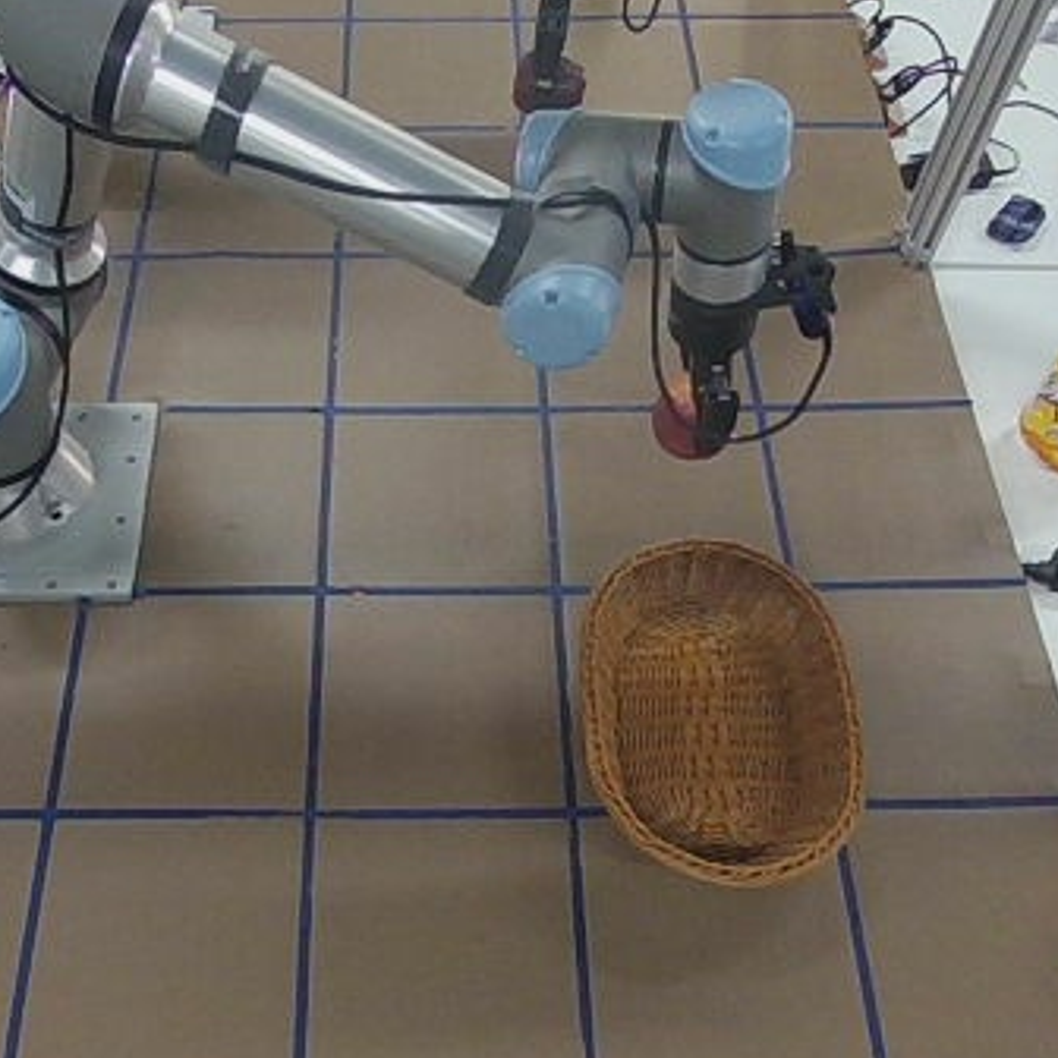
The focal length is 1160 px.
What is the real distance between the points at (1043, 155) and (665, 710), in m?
1.121
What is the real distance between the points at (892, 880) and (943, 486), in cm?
45.7
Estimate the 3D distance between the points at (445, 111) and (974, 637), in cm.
97.5
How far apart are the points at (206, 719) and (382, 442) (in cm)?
37.6
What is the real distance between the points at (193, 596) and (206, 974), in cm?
38.7
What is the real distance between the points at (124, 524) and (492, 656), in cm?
41.4
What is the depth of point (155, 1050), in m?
0.963
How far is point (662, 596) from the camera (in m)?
1.151
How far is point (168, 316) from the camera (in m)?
1.370
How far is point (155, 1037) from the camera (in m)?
0.971
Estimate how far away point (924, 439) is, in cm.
127.5
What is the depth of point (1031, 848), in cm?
104.2
